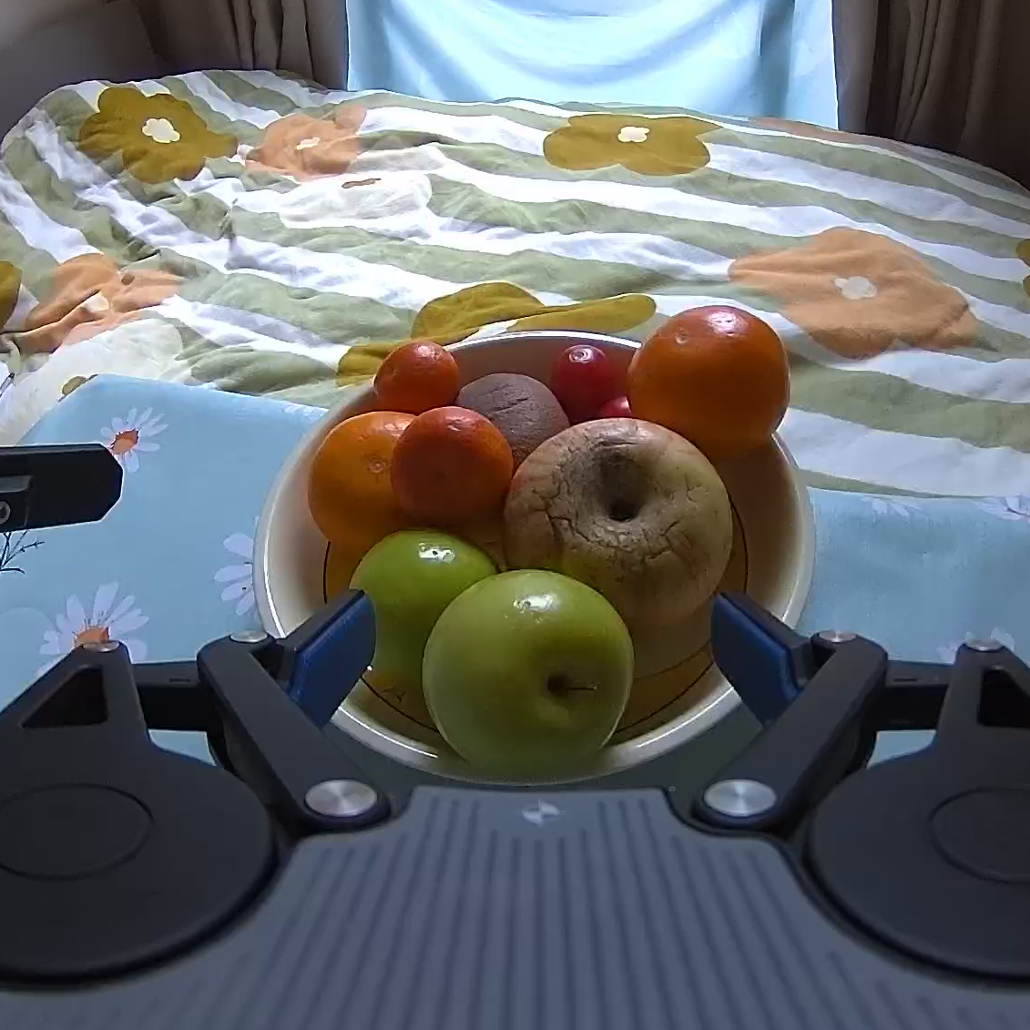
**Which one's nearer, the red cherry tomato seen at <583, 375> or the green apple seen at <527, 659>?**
green apple

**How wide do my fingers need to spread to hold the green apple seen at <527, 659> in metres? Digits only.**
0.053

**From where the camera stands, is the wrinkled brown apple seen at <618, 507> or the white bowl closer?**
wrinkled brown apple

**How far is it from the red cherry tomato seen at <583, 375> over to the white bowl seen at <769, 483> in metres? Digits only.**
0.090

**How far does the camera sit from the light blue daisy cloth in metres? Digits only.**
0.240

